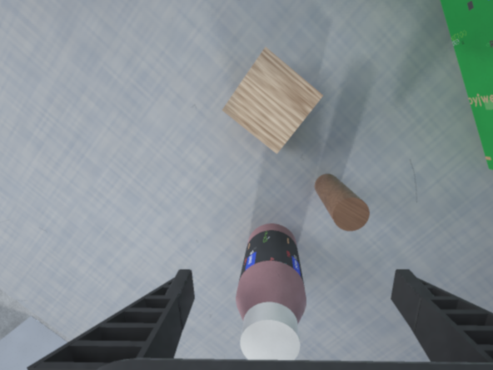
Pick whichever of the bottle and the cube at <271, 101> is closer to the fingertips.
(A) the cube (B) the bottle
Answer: (B)
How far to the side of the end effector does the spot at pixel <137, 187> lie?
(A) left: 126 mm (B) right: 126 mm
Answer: (A)
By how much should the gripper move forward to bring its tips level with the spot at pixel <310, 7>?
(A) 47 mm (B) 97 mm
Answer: (B)
